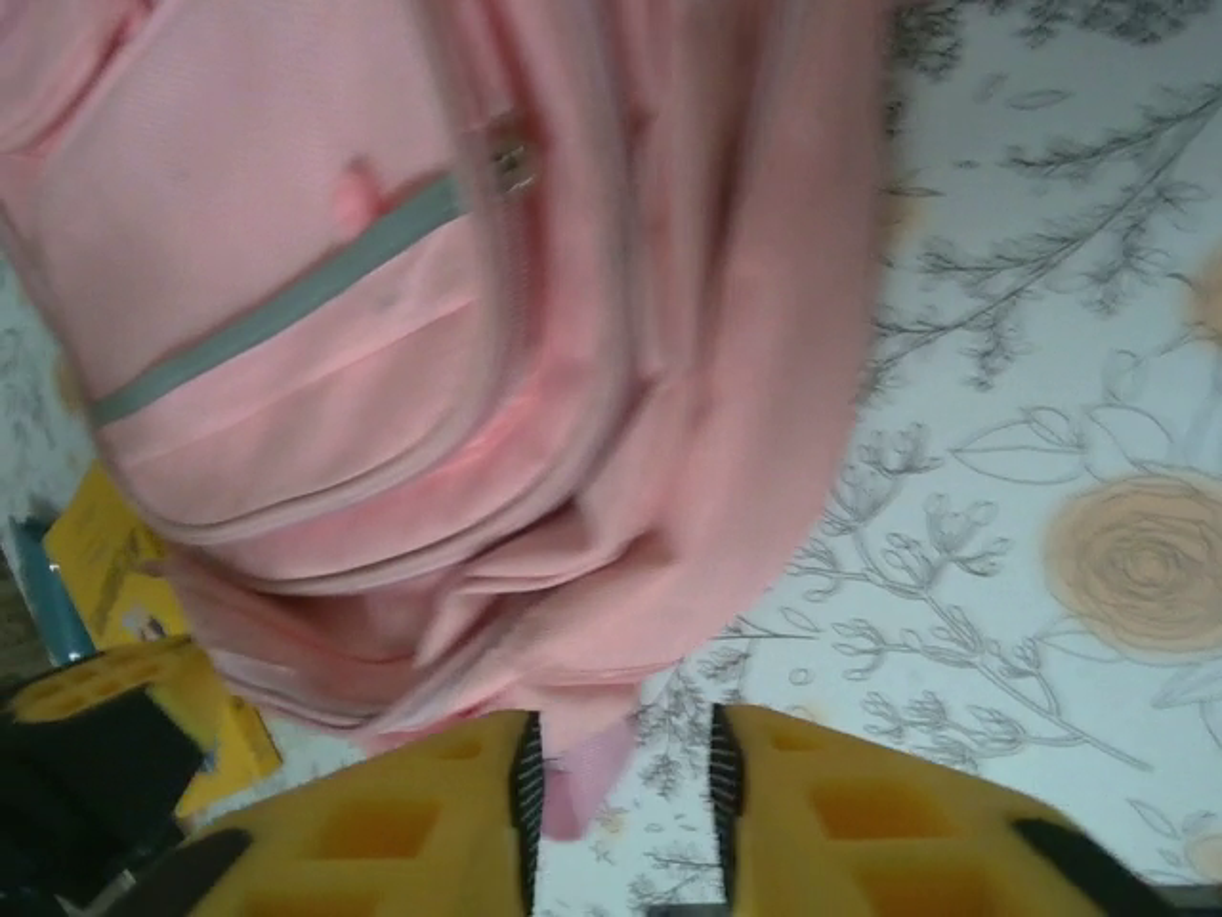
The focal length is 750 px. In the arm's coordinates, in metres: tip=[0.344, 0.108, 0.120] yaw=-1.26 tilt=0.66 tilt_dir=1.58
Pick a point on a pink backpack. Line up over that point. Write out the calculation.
Pink backpack: at (455, 310)
Where the gripper would land: (893, 509)
Offset right in the picture ≈ -0.085 m
Offset up in the picture ≈ 0.048 m
Picture right, in the arm's axes = (cos(yaw), sin(yaw)) = (cos(-1.26), sin(-1.26)) = (0.306, -0.952)
Picture up, in the arm's axes = (-sin(yaw), cos(yaw)) = (0.952, 0.306)
Move = offset right × picture right + offset up × picture up = -0.085 × (0.306, -0.952) + 0.048 × (0.952, 0.306) = (0.020, 0.096) m
Target = tip + move = (0.344, 0.108) + (0.020, 0.096) = (0.364, 0.204) m
Length of the move = √(0.020² + 0.096²) = 0.098 m
Lined up already (within 0.02 m)? 0.098 ≥ 0.02, so no
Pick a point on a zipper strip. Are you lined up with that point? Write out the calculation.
Zipper strip: at (440, 205)
Where the gripper would land: (893, 509)
Offset right in the picture ≈ -0.085 m
Offset up in the picture ≈ 0.071 m
Picture right, in the arm's axes = (cos(yaw), sin(yaw)) = (cos(-1.26), sin(-1.26)) = (0.306, -0.952)
Picture up, in the arm's axes = (-sin(yaw), cos(yaw)) = (0.952, 0.306)
Move = offset right × picture right + offset up × picture up = -0.085 × (0.306, -0.952) + 0.071 × (0.952, 0.306) = (0.042, 0.103) m
Target = tip + move = (0.344, 0.108) + (0.042, 0.103) = (0.386, 0.211) m
Length of the move = √(0.042² + 0.103²) = 0.111 m
Lined up (within 0.02 m)? 0.111 ≥ 0.02, so no
